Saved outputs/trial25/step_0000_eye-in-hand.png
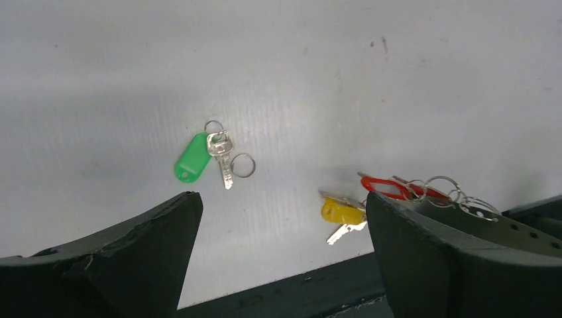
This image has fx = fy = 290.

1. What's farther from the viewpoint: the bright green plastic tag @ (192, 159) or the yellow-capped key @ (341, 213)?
The farther one is the yellow-capped key.
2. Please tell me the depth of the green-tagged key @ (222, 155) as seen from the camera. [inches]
I'd say 10.5 inches.
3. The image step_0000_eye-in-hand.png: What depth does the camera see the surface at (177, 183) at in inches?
The depth is 10.1 inches.
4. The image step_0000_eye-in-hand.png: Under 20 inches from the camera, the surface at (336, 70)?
yes
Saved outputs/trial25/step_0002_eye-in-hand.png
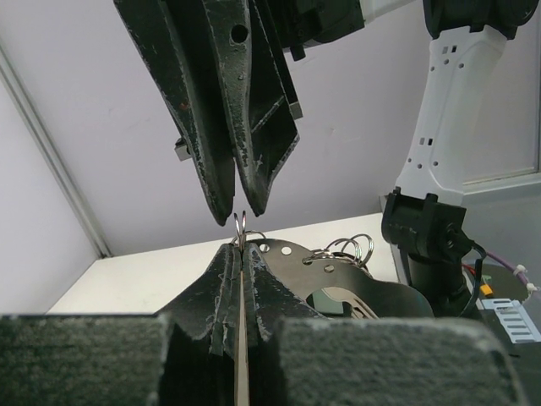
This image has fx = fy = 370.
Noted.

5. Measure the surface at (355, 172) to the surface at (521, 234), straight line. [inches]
Around 12.1 inches.
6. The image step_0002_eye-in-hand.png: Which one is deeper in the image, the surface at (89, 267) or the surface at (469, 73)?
The surface at (89, 267).
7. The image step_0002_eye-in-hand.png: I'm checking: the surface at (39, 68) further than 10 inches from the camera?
yes
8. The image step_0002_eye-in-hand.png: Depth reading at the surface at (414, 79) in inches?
Its depth is about 26.8 inches.
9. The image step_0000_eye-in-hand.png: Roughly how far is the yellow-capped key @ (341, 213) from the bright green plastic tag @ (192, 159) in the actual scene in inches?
Around 6.3 inches.
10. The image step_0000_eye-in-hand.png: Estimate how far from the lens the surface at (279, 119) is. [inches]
The surface at (279, 119) sits about 11.1 inches away.
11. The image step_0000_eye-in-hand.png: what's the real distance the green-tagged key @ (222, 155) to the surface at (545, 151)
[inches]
roughly 18.7 inches
